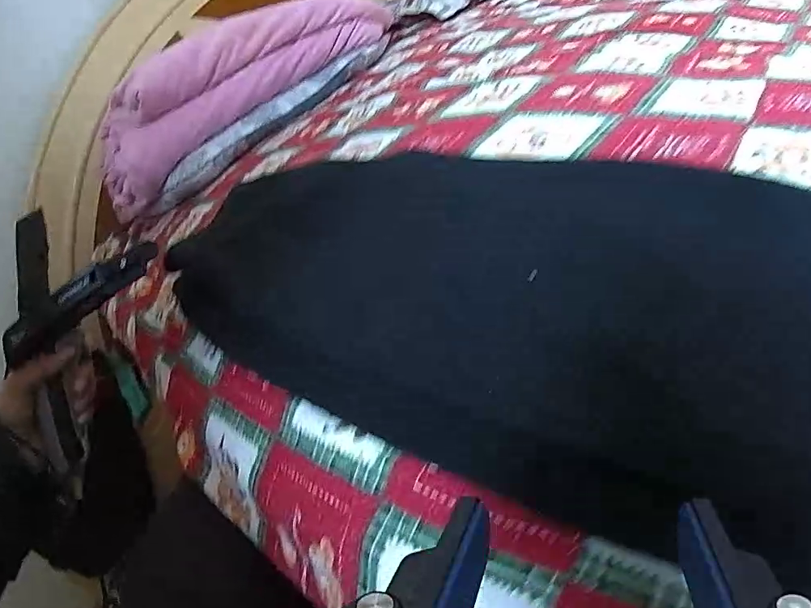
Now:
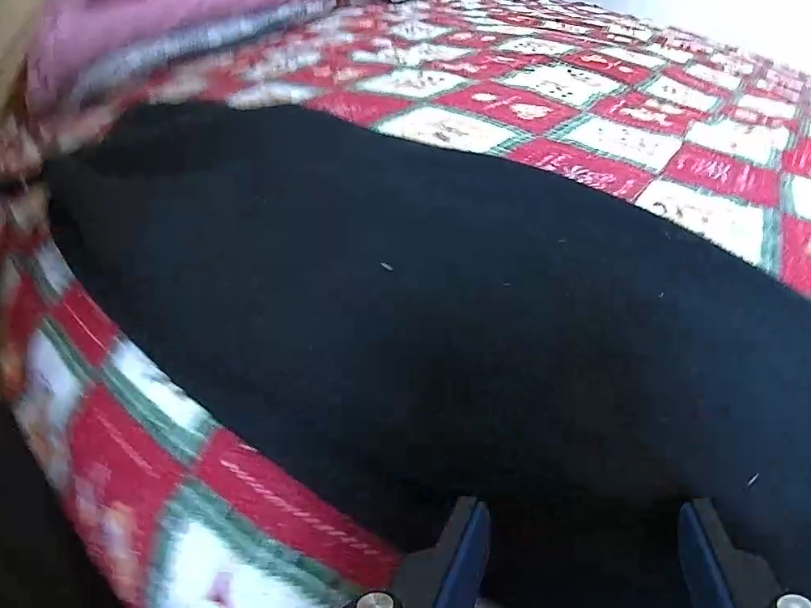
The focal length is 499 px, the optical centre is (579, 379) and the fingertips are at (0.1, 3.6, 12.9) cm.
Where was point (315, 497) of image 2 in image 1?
[499, 497]
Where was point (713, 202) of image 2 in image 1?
[809, 138]
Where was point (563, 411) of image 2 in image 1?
[708, 384]
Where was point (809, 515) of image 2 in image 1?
out of view
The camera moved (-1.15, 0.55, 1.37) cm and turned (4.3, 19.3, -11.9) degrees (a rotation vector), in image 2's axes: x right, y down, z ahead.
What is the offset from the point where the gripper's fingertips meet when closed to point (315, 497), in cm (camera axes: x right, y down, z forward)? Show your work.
In image 1: (499, 497)
Lens distortion: too large to triangulate
Depth ≈ 13.5 cm
Right of the camera ≈ -8.1 cm
Down from the camera ≈ 3.6 cm
Offset = (right, down, depth) - fingertips = (-8.1, 3.6, 13.5) - (0.1, 3.6, 12.9) = (-8.2, 0.0, 0.6) cm
Between the fingers? no
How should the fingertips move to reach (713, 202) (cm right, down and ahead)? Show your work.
In image 1: (809, 138)
Lens distortion: too large to triangulate
Depth ≈ 28.6 cm
Right of the camera ≈ 8.3 cm
Down from the camera ≈ -10.9 cm
Offset = (right, down, depth) - fingertips = (8.3, -10.9, 28.6) - (0.1, 3.6, 12.9) = (8.2, -14.5, 15.7) cm
Between the fingers? no
